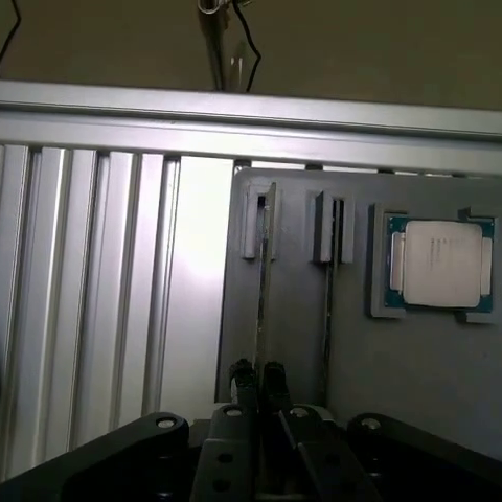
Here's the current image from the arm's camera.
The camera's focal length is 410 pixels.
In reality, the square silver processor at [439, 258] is 0.049 m wide.
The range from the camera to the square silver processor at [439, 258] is 0.202 m.
